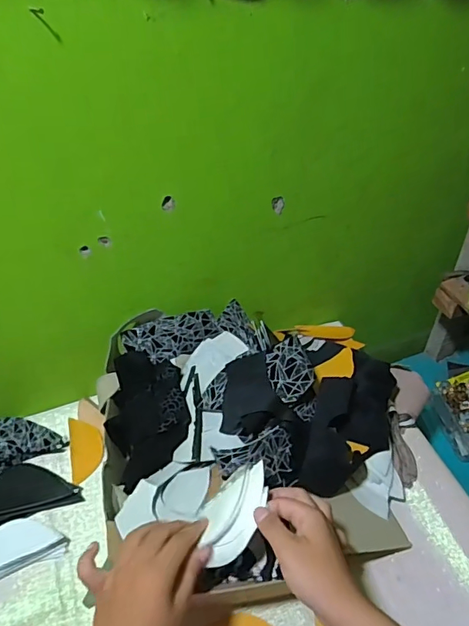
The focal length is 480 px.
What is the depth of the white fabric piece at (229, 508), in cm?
46.1
